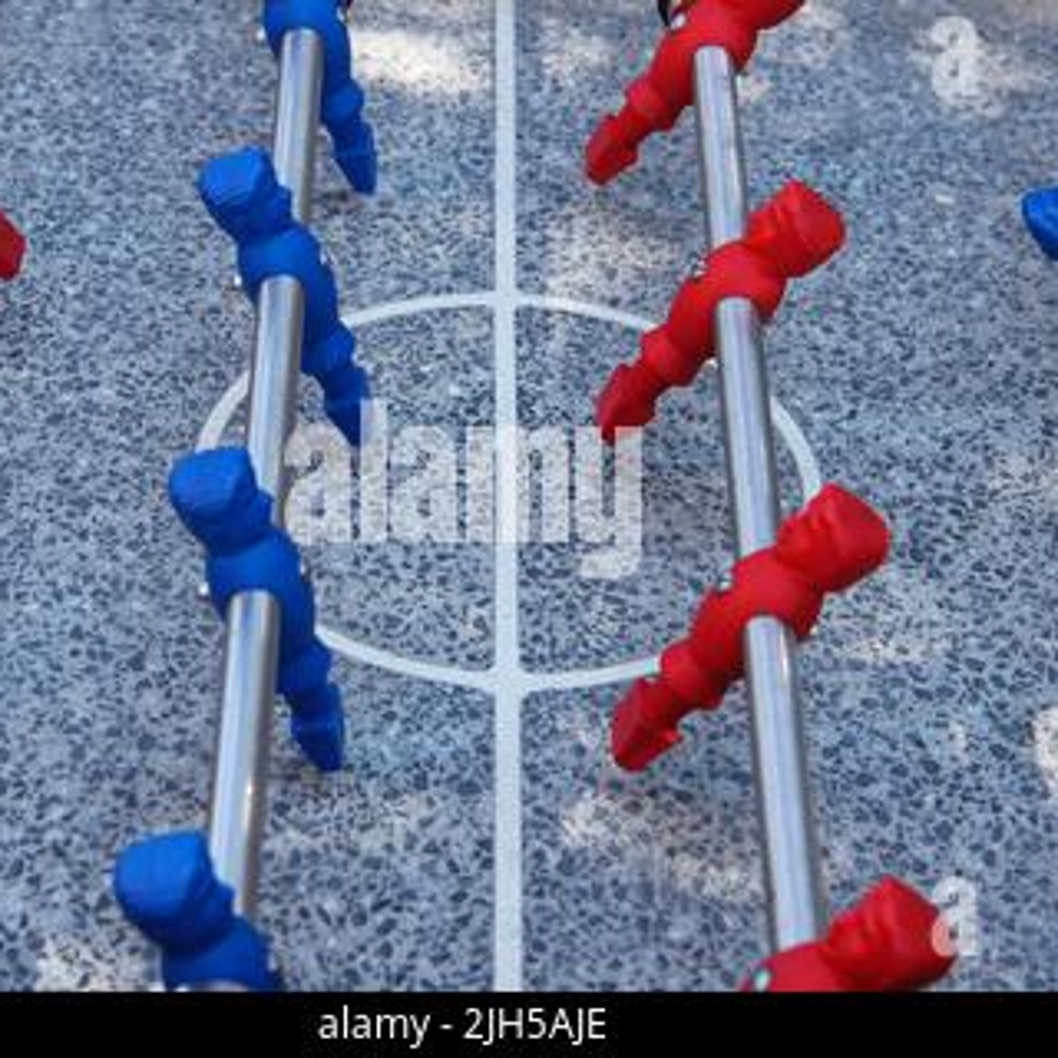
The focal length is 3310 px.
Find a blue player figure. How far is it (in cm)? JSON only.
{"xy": [262, 570], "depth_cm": 97.4}
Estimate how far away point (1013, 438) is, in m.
1.154
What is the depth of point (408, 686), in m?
1.070
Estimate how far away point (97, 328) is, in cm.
117.4
